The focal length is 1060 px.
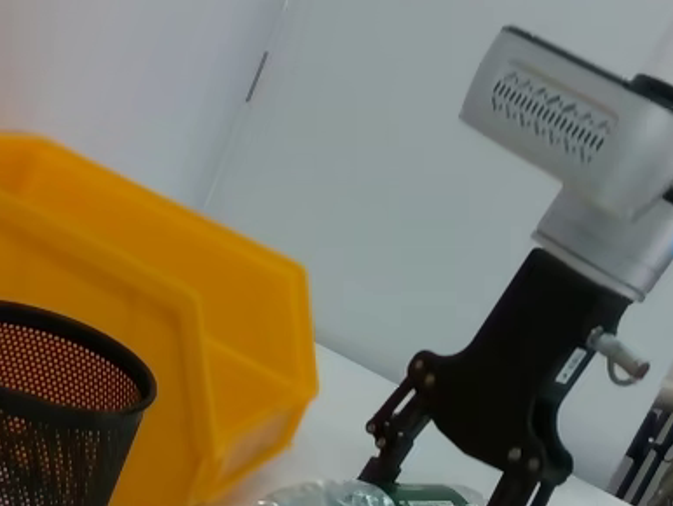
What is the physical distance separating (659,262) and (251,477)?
0.840ft

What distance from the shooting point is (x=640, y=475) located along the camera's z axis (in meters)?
2.555

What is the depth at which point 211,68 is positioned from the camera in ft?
2.681

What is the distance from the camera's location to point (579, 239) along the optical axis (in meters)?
0.446

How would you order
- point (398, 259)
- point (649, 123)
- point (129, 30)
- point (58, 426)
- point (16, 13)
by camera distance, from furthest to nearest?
point (398, 259)
point (129, 30)
point (16, 13)
point (649, 123)
point (58, 426)

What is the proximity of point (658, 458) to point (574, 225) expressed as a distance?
226.9cm

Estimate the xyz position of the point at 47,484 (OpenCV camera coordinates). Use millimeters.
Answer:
(-95, 77, 344)

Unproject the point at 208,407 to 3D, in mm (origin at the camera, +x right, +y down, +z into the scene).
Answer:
(-55, 66, 450)

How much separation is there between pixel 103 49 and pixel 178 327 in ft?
0.896

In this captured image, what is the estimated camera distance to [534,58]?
428mm

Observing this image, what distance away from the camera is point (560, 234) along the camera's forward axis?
452 mm

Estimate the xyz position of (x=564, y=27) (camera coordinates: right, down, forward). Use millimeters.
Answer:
(170, -170, 827)

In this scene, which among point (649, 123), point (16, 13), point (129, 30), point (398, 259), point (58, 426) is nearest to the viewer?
point (58, 426)

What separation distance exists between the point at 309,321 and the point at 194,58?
288 mm

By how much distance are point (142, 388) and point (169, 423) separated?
76mm

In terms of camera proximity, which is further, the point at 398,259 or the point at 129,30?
the point at 398,259

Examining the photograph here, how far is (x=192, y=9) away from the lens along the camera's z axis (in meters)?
0.745

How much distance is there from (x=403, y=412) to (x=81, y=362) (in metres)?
0.168

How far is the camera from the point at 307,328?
1.881 ft

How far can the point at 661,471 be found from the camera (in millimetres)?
2547

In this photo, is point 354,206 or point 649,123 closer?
point 649,123

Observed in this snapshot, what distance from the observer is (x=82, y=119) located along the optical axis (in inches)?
26.51
